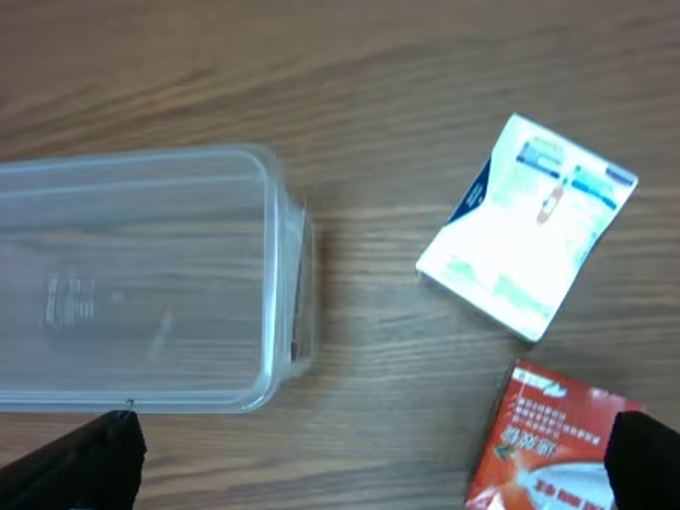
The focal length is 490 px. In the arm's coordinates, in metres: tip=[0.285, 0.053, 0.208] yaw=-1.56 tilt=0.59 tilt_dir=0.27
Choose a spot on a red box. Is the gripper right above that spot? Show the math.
Red box: at (542, 492)
Going straight down, the gripper lands at: (427, 362)
Offset right in the image: about 0.063 m
Offset up in the image: about -0.066 m
Image right, in the arm's axes = (cos(yaw), sin(yaw)) = (cos(-1.56), sin(-1.56)) = (0.011, -1.000)
Image up, in the arm's axes = (-sin(yaw), cos(yaw)) = (1.000, 0.011)
Move = offset right * image right + offset up * image up = 0.063 * (0.011, -1.000) + (-0.066) * (1.000, 0.011) = (-0.065, -0.064) m
New position = tip + move = (0.285, 0.053) + (-0.065, -0.064) = (0.220, -0.011) m
Distance to move = sqrt((-0.065)^2 + (-0.064)^2) = 0.091 m
Lined up (within 0.02 m)? 0.091 >= 0.02, so no
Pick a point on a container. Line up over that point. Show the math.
Container: at (103, 278)
Going straight down, the gripper lands at: (427, 362)
Offset right in the image: about -0.242 m
Offset up in the image: about 0.056 m
Image right, in the arm's axes = (cos(yaw), sin(yaw)) = (cos(-1.56), sin(-1.56)) = (0.011, -1.000)
Image up, in the arm's axes = (-sin(yaw), cos(yaw)) = (1.000, 0.011)
Move = offset right * image right + offset up * image up = -0.242 * (0.011, -1.000) + 0.056 * (1.000, 0.011) = (0.053, 0.243) m
New position = tip + move = (0.285, 0.053) + (0.053, 0.243) = (0.338, 0.296) m
Distance to move = sqrt(0.053^2 + 0.243^2) = 0.249 m
Lined up already (within 0.02 m)? 0.249 >= 0.02, so no
